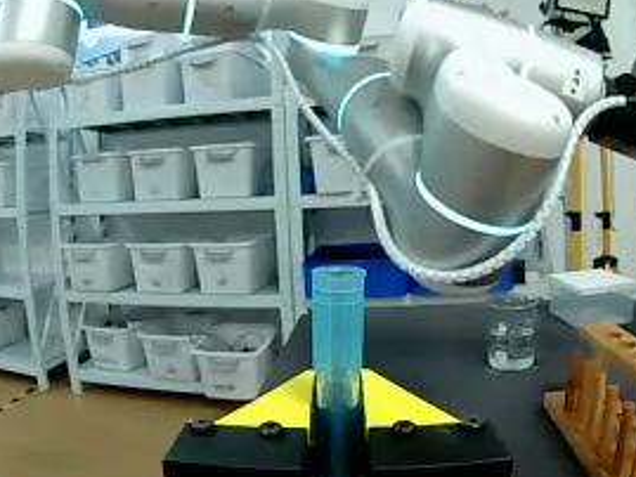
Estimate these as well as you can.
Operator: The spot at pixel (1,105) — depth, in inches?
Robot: 88.6
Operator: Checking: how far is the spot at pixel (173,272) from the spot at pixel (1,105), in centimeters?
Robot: 138.1
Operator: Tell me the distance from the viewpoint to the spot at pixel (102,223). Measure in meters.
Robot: 2.714
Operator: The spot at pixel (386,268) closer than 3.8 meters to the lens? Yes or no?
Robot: Yes
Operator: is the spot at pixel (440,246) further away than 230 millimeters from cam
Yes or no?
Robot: Yes
